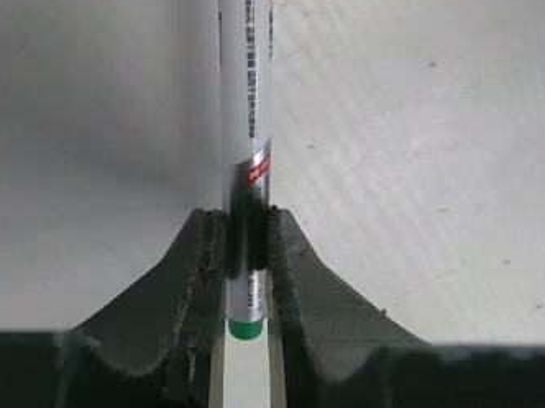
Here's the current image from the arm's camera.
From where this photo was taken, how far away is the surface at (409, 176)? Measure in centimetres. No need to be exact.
18 centimetres
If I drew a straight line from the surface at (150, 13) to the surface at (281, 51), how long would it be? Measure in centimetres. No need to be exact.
3 centimetres
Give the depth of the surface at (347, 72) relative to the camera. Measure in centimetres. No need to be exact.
15 centimetres
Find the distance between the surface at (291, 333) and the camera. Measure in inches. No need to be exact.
3 inches
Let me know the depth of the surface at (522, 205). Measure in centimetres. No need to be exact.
20 centimetres
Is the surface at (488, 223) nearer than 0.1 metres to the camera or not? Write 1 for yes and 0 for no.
0
